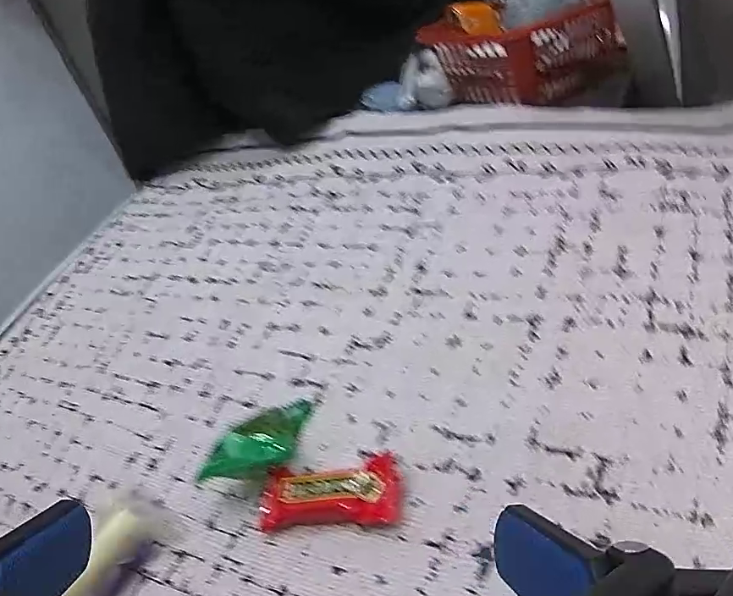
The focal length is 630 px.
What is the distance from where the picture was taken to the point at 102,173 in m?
1.58

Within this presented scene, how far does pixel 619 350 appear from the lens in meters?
0.29

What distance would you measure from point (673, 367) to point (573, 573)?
216 millimetres

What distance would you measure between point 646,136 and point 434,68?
0.26 meters

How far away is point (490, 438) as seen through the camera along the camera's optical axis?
0.928ft

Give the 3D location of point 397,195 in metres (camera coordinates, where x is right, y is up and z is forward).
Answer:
(0.024, 0.076, 0.468)

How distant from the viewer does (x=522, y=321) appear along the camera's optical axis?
0.33 meters

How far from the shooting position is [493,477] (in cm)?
26.6

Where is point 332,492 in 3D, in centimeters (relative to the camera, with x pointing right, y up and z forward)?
(-1.5, -8.7, 27.5)

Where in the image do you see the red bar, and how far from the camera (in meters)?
(328,493), 0.275 meters

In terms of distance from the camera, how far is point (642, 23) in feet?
1.65

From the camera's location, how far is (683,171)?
37.5 centimetres

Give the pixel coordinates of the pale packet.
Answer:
[104, 560]

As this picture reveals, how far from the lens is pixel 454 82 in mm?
575

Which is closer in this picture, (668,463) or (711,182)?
(668,463)

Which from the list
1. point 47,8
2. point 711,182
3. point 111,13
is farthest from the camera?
point 47,8

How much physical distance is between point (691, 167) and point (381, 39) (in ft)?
1.19

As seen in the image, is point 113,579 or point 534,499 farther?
point 113,579

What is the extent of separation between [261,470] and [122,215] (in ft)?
1.36
